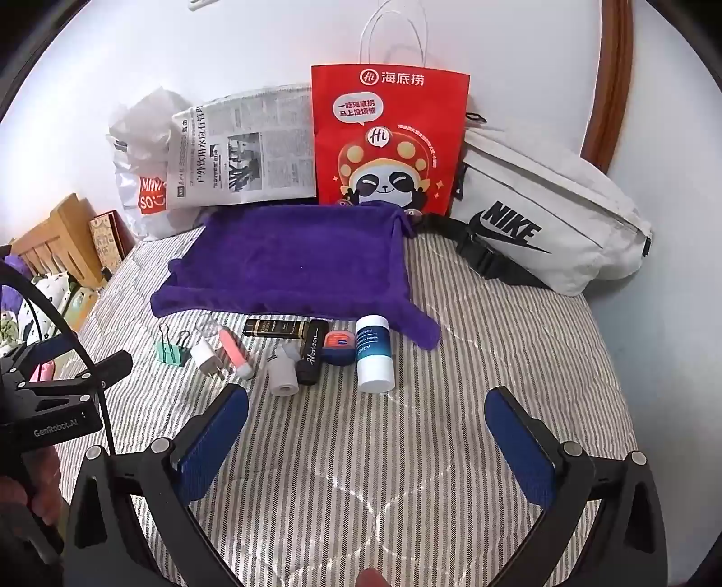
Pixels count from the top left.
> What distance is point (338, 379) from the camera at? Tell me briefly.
The scene depth at point (338, 379) is 0.282m.
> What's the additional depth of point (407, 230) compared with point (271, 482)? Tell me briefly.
The difference in camera distance, point (407, 230) minus point (271, 482), is 0.226m.
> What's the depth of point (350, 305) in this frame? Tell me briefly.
In this image, the depth of point (350, 305) is roughly 0.308m.
